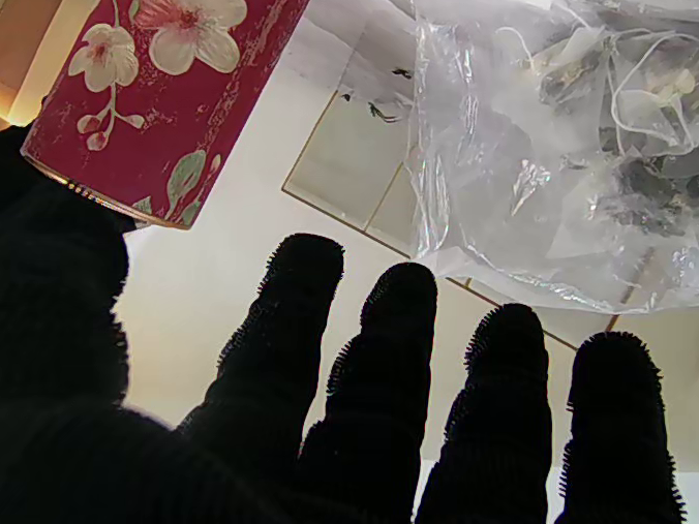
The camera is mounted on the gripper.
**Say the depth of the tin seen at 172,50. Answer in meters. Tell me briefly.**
Depth: 0.278 m.

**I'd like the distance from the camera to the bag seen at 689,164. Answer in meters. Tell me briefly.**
Maybe 0.215 m.

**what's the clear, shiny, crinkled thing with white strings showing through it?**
It's a clear plastic bag with what look like tea bags inside.

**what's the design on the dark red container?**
pale flowers with buds and green leaves

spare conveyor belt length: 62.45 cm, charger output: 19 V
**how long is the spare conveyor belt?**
The spare conveyor belt is 62.45 cm long.

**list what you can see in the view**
A dark red floral container, a clear plastic bag holding small stringed pouches, black gripper fingers, and a pale surface with thin brownish lines.

